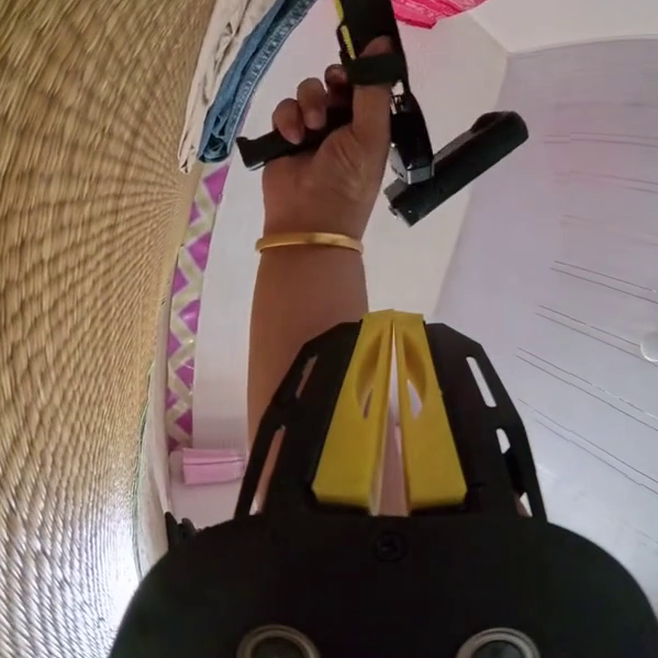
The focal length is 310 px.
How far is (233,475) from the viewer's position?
2.292 meters

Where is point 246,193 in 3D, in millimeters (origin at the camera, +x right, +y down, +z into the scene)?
(-579, -878, 1941)

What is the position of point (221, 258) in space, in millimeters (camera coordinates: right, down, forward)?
(-744, -461, 2045)

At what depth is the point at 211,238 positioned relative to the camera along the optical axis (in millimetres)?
1959

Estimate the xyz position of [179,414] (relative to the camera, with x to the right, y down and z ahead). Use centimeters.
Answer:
(-120.6, 67.4, 232.0)

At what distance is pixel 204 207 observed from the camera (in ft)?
6.072

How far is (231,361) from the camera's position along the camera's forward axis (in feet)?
7.751

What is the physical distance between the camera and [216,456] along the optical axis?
89.20 inches

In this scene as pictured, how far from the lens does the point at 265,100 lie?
67.71 inches

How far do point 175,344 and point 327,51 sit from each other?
2342 millimetres

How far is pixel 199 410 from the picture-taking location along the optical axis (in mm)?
2375

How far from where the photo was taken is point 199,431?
7.990ft

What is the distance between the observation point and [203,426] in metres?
2.441
